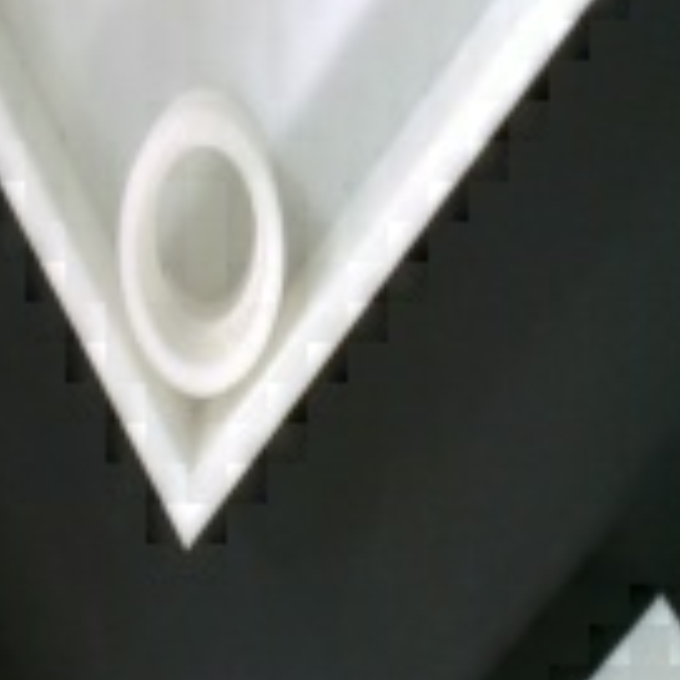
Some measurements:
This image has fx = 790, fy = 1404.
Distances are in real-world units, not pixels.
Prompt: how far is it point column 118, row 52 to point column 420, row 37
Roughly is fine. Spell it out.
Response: five centimetres

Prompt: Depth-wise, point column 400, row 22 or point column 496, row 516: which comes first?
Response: point column 400, row 22

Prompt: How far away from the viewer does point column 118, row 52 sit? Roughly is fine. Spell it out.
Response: fourteen centimetres

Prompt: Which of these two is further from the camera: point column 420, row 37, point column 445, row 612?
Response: point column 445, row 612

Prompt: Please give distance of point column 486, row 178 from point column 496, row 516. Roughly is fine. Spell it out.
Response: four centimetres

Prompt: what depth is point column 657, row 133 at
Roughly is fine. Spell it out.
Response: sixteen centimetres

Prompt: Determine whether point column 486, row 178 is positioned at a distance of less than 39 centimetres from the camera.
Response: yes

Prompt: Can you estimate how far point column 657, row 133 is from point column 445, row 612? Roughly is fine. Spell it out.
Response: seven centimetres

